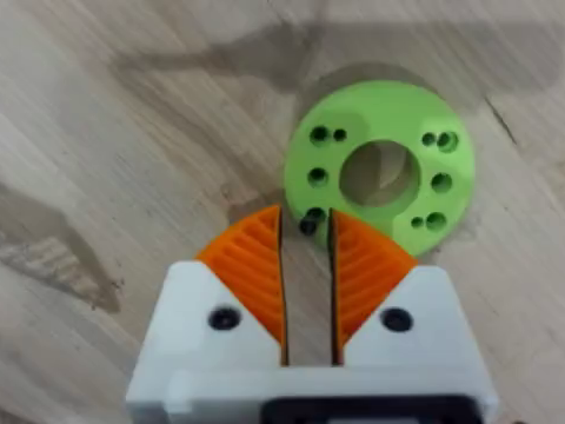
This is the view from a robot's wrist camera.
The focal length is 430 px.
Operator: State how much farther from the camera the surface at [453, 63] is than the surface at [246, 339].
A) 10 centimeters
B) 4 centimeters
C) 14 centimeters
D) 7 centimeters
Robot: D
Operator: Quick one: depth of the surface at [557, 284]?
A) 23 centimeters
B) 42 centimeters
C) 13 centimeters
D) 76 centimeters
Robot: A
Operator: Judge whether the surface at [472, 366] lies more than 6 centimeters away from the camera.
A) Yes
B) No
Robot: A
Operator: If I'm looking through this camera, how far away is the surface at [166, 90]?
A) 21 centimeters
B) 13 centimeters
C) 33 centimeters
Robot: A
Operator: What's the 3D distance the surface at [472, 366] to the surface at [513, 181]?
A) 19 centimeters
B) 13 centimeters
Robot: B
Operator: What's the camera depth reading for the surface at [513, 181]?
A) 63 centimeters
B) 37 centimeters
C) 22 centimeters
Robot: C
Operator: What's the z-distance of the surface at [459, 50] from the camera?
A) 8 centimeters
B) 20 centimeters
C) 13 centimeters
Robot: B
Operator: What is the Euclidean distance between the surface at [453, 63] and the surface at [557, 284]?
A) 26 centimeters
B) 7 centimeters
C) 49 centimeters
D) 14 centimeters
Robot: D
